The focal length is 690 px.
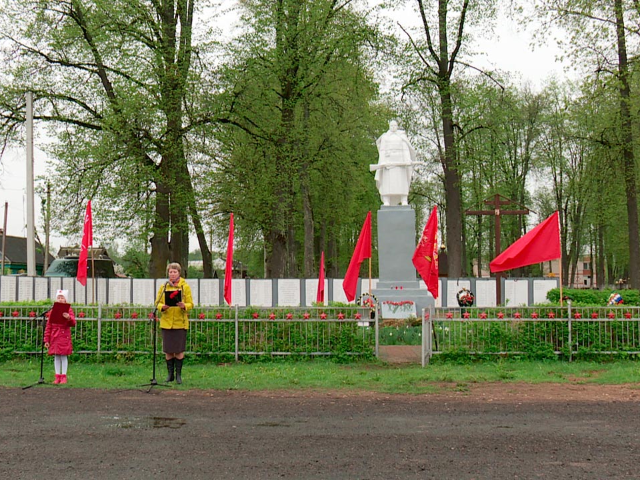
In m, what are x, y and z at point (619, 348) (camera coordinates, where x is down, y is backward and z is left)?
(1.94, -12.22, -5.38)

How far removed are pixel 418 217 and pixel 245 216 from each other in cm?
2558

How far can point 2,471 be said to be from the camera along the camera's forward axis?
214 inches

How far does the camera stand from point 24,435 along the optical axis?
22.1ft

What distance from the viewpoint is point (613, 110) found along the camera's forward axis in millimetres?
26175

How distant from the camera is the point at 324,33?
2784cm

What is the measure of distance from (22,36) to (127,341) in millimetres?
18028

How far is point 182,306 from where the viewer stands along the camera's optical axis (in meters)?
10.1

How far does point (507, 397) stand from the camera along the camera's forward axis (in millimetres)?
9163

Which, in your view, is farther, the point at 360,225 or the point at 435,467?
the point at 360,225

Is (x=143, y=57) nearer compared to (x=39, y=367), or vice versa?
(x=39, y=367)

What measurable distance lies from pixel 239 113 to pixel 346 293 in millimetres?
14081

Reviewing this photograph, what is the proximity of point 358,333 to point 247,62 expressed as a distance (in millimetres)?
17241

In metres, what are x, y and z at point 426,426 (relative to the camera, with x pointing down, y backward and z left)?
(1.95, -7.16, -1.11)

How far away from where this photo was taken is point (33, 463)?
5.70 metres

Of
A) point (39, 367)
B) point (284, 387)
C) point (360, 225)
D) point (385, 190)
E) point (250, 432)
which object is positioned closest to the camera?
point (250, 432)

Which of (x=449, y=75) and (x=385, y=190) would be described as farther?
(x=449, y=75)

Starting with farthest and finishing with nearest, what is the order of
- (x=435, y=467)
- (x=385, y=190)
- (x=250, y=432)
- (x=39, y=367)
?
(x=385, y=190) → (x=39, y=367) → (x=250, y=432) → (x=435, y=467)

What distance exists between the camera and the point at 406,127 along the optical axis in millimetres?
38549

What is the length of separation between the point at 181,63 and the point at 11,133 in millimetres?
7103

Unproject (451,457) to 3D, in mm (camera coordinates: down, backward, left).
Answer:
(1866, -5857, -1129)

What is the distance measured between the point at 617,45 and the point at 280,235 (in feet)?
48.9

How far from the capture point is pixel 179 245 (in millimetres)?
28460
